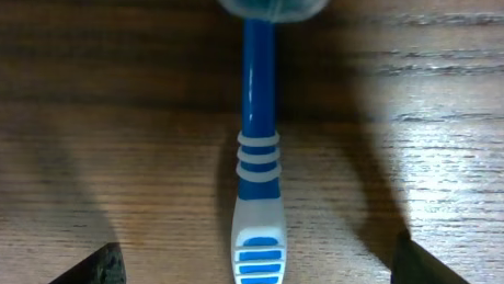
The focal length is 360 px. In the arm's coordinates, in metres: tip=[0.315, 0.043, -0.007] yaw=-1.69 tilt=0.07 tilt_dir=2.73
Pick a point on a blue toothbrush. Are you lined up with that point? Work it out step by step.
Blue toothbrush: pixel (260, 242)
Spot straight below the gripper: (244, 263)
Error right in the picture ≈ 0.003 m
Error up in the picture ≈ 0.015 m
Picture right, in the arm's axes = (cos(yaw), sin(yaw)) = (cos(-1.69), sin(-1.69)) = (-0.119, -0.993)
Picture up, in the arm's axes = (-sin(yaw), cos(yaw)) = (0.993, -0.119)
Move = error right × picture right + error up × picture up = 0.003 × (-0.119, -0.993) + 0.015 × (0.993, -0.119) = (0.015, -0.005) m
Target = tip + move = (0.315, 0.043) + (0.015, -0.005) = (0.330, 0.038) m
Length of the move = √(0.015² + (-0.005)²) = 0.016 m
Lined up (within 0.02 m)? 0.016 < 0.02, so yes
